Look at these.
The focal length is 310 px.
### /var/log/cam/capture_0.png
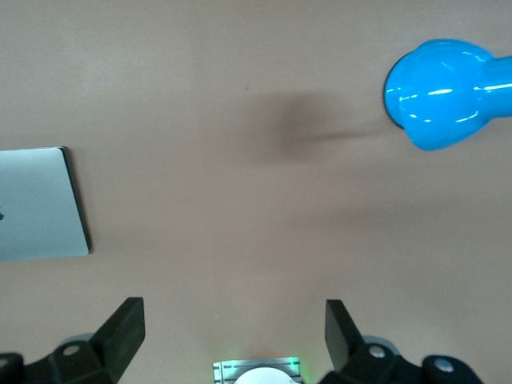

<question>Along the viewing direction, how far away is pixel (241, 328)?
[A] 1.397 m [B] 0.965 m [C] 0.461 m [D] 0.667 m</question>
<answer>[D]</answer>
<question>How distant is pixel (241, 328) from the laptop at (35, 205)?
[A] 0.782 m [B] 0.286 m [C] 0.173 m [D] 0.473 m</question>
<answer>[D]</answer>
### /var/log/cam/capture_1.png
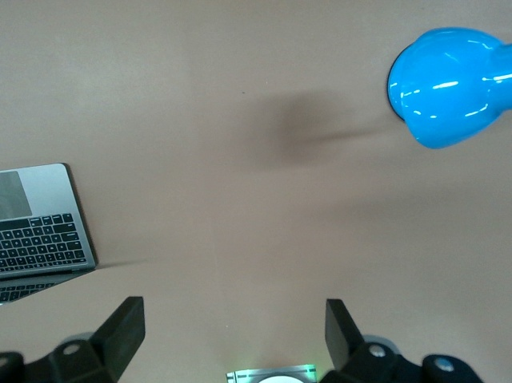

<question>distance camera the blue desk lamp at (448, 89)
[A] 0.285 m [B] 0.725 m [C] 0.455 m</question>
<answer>[A]</answer>
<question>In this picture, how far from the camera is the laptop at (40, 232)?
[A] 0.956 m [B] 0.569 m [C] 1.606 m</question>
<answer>[B]</answer>
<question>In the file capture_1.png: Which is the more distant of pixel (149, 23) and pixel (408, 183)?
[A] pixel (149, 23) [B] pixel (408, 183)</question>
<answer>[B]</answer>
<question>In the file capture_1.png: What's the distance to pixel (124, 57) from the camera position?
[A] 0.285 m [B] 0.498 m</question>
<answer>[B]</answer>
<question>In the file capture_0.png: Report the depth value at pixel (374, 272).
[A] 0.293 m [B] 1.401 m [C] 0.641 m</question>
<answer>[C]</answer>
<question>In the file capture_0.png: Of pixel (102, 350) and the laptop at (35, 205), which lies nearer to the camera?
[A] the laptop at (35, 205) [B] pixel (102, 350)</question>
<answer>[B]</answer>
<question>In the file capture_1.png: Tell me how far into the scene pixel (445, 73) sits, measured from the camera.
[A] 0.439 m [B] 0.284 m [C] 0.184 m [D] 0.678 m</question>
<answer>[B]</answer>
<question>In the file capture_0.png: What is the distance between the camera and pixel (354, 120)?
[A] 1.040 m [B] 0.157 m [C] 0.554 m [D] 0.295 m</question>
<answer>[C]</answer>
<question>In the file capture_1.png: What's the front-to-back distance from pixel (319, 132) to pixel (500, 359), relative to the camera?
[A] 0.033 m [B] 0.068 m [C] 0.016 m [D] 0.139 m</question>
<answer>[D]</answer>
